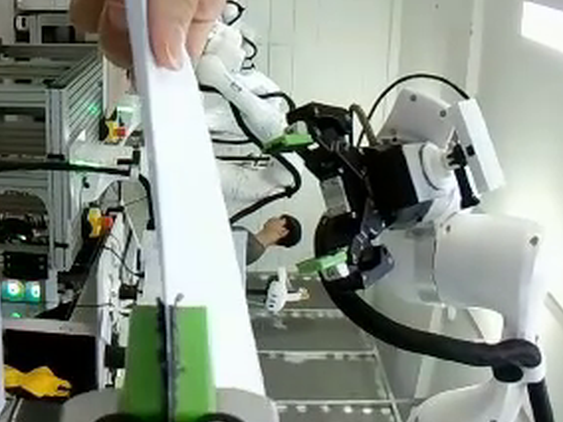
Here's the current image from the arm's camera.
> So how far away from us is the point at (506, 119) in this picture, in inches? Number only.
139.3
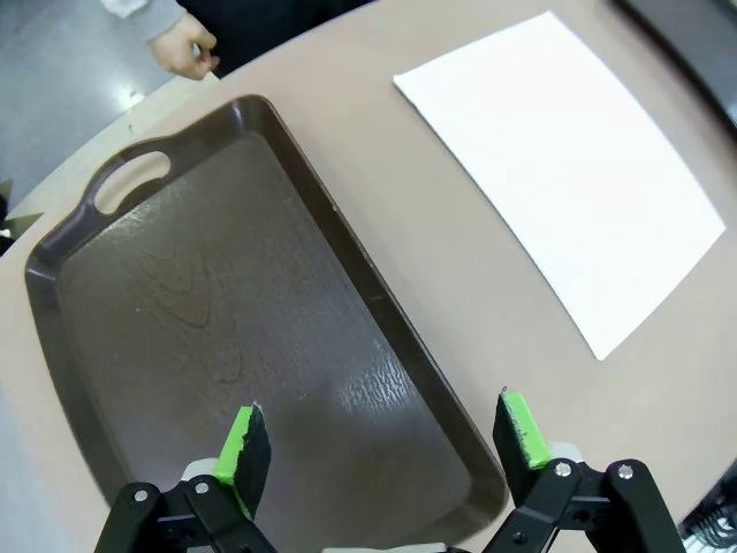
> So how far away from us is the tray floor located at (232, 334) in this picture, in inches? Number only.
11.8
